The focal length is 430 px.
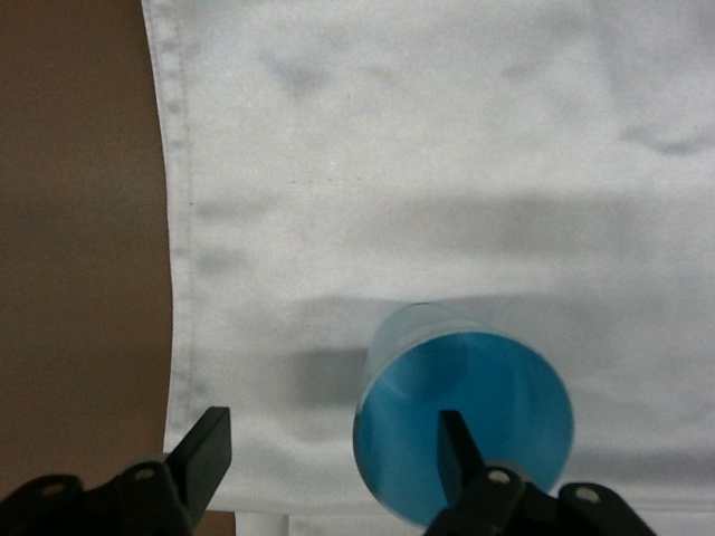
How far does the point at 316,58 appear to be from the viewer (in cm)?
20.3

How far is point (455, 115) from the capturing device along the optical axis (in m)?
0.211

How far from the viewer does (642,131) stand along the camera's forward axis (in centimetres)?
21.6

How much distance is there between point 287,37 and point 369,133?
0.057m

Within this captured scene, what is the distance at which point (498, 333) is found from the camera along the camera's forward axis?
0.171 metres

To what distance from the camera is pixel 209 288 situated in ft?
0.719

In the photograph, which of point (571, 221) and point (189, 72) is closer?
point (189, 72)

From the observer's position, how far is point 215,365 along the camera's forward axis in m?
0.222

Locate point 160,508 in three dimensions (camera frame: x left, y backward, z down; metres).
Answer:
(0.042, -0.090, 0.049)

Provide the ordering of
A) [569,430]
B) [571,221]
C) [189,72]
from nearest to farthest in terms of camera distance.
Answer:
1. [569,430]
2. [189,72]
3. [571,221]

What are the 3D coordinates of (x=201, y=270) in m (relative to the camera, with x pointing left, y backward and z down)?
(0.080, -0.218, -0.001)

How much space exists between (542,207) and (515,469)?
5.05 inches

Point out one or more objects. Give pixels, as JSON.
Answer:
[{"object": "cup", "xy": [464, 419]}]

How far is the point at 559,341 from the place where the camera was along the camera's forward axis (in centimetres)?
22.8

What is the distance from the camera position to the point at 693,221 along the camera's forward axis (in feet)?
0.731

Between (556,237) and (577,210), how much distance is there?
1.7 centimetres

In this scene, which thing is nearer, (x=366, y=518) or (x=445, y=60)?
(x=445, y=60)

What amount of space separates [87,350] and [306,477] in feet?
0.433
